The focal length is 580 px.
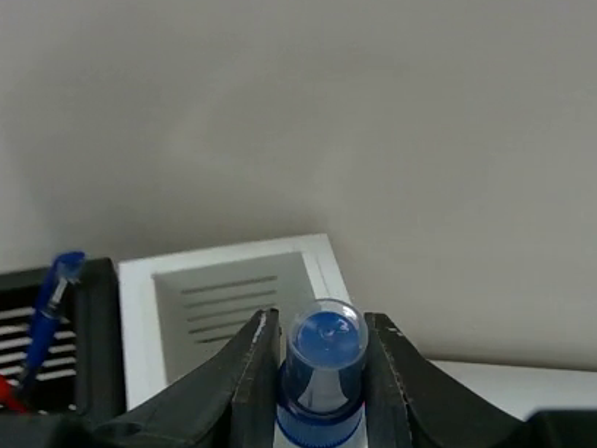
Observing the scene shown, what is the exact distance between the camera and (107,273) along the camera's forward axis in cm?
28.3

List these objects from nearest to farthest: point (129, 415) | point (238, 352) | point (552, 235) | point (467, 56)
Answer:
point (129, 415)
point (238, 352)
point (467, 56)
point (552, 235)

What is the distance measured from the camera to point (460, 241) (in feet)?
1.054

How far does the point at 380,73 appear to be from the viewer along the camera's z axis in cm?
24.8

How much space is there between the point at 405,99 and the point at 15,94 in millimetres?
178

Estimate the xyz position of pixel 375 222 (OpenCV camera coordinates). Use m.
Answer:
(0.042, -0.001, 0.315)

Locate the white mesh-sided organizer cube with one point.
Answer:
[221,264]

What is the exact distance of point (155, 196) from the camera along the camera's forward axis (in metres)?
0.310

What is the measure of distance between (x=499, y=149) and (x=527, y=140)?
1.3 cm

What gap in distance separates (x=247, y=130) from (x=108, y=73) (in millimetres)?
66

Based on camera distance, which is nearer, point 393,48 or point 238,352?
point 238,352

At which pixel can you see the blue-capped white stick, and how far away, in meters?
[321,422], 0.133 meters

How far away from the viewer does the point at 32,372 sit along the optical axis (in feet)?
0.934

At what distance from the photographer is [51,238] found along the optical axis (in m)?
0.341

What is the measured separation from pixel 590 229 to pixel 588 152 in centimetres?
5.7

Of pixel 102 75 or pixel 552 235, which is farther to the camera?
pixel 552 235

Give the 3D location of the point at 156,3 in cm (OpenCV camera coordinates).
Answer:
(-5.6, -8.7, 23.3)

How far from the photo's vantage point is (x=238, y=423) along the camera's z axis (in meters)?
0.081

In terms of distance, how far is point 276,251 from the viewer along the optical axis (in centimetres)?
29.8
